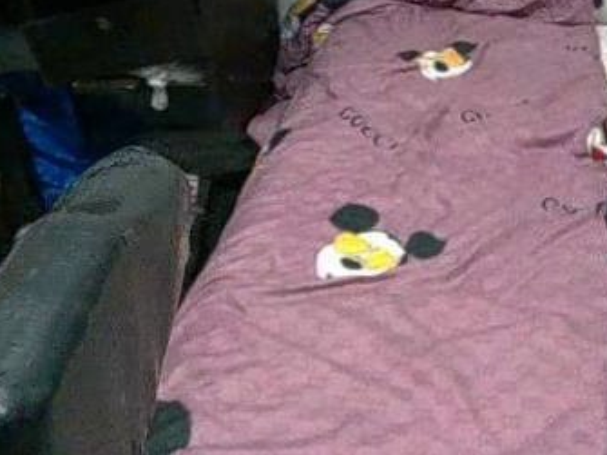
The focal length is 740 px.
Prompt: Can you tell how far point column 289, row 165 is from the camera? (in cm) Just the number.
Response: 93.0

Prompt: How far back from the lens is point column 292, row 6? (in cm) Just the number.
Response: 142.6

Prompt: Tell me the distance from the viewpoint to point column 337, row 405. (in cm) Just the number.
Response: 62.0

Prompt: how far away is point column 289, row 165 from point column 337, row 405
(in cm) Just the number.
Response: 38.4

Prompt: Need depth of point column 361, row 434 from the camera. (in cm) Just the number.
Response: 59.5

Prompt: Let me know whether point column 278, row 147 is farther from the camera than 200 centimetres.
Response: no

